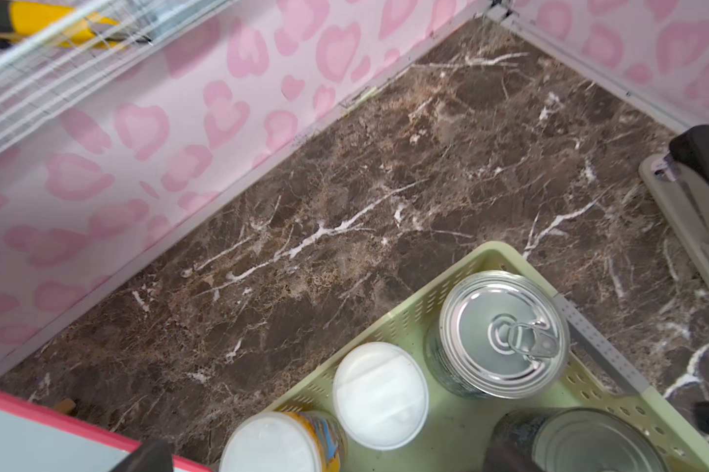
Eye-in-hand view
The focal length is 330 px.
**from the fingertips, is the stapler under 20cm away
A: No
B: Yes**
A

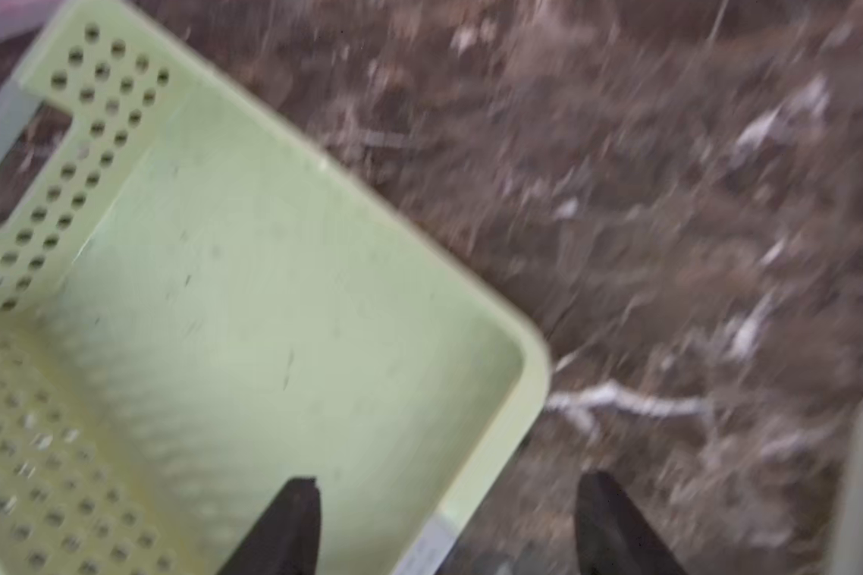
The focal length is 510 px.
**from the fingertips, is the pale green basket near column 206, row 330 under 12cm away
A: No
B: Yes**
A

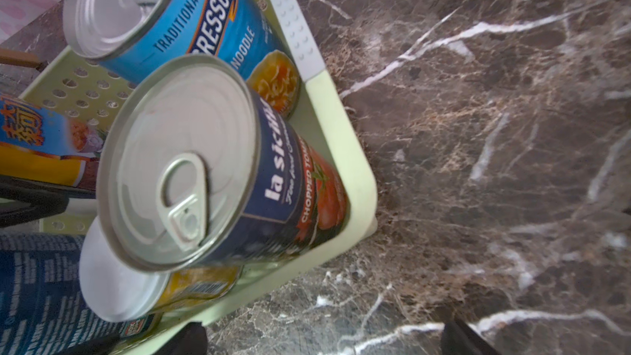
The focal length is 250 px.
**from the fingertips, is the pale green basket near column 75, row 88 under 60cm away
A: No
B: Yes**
B

